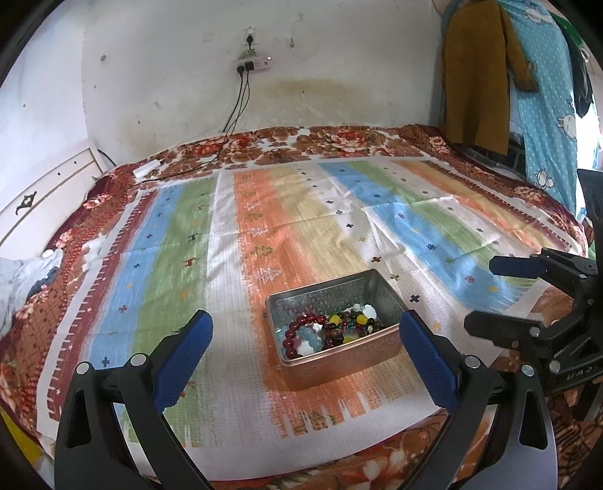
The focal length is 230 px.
The estimated distance from the striped cloth @ x=170, y=241 to the metal tin @ x=339, y=358 is 43.9 centimeters.
Depth-wise, the striped cloth @ x=170, y=241 exceeds the metal tin @ x=339, y=358 by 25.5 centimeters.
A string stretched from the power strip @ x=254, y=64 to the bed @ x=339, y=140 would measure 56.9 centimeters.
Going straight from the spot at pixel x=131, y=282 to the spot at pixel x=291, y=201 covers 42.7 centimeters.
The depth of the bed @ x=339, y=140 is 102.6 centimeters.
From the viewpoint of this photo, the power strip @ x=254, y=64 is 81.9 centimeters away.
